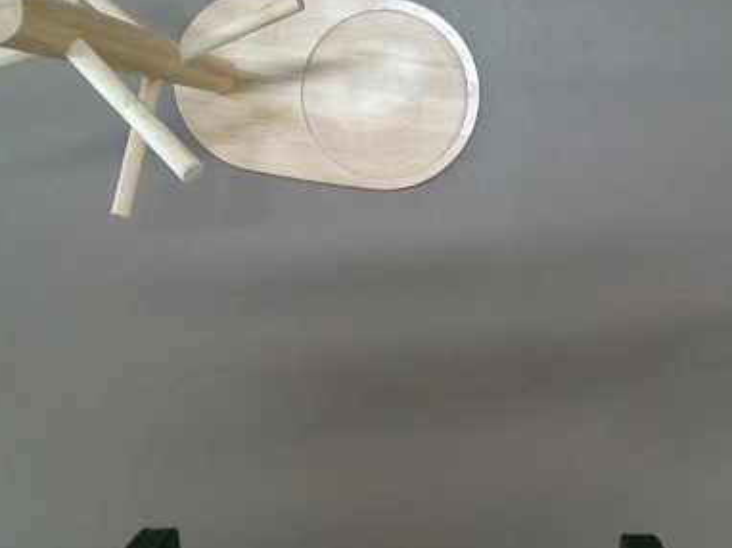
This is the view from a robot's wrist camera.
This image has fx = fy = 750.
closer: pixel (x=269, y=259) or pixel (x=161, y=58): pixel (x=161, y=58)
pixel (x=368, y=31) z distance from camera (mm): 530
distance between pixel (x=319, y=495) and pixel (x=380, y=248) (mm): 206
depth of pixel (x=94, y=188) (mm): 574
